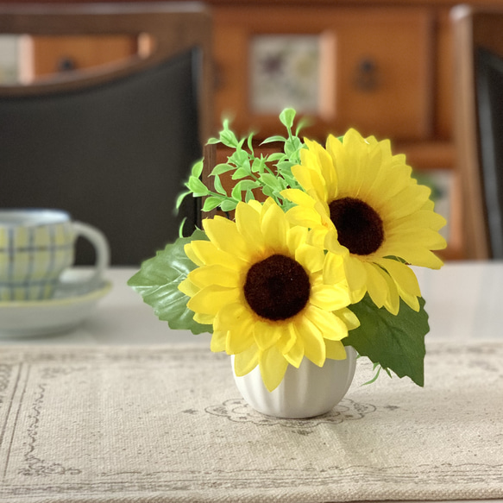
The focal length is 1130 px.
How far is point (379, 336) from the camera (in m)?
0.68
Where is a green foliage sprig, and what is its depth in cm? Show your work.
Pixel: (248, 167)
Opposite edges: (176, 207), (300, 141)
Span in pixels = √((300 - 176)² + (207 - 141)²) = 140 px
Actual span ≈ 8.5 cm
Distance from the camera = focal length × actual span / span in pixels = 1130 × 8.5 / 140 = 68.6 cm
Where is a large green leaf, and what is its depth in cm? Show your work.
Pixel: (166, 285)
Opposite edges: (165, 248), (175, 329)
Span in pixels = √((175 - 165)² + (329 - 248)²) = 82 px
Actual span ≈ 5.0 cm
Distance from the camera = focal length × actual span / span in pixels = 1130 × 5.0 / 82 = 68.9 cm
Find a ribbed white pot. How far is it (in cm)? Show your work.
Pixel: (300, 388)
Opposite edges: (244, 399), (352, 378)
Span in pixels = √((352 - 244)² + (399 - 378)²) = 110 px
Actual span ≈ 6.7 cm
Distance from the camera = focal length × actual span / span in pixels = 1130 × 6.7 / 110 = 68.8 cm
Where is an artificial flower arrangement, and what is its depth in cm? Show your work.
Pixel: (302, 256)
Opposite edges: (128, 282), (442, 238)
Span in pixels = √((442 - 128)² + (282 - 238)²) = 317 px
Actual span ≈ 18.4 cm
Distance from the camera = focal length × actual span / span in pixels = 1130 × 18.4 / 317 = 65.6 cm
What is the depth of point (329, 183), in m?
0.66
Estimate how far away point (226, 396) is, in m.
0.76
